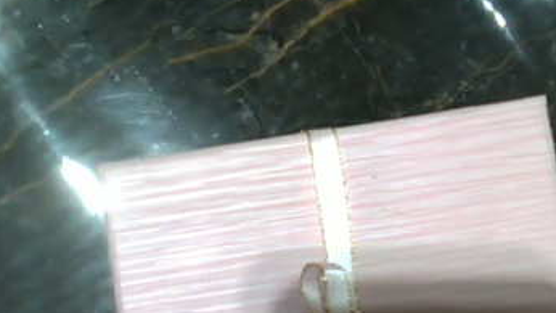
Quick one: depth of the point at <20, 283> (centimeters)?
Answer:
29.5 cm.
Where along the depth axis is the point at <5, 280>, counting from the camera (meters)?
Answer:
0.294 m.
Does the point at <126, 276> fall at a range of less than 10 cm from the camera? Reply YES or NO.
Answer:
NO.
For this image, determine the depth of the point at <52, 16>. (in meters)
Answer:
0.310 m.
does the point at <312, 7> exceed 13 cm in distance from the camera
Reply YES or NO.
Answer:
YES.
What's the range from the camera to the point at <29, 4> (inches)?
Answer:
12.2 in.
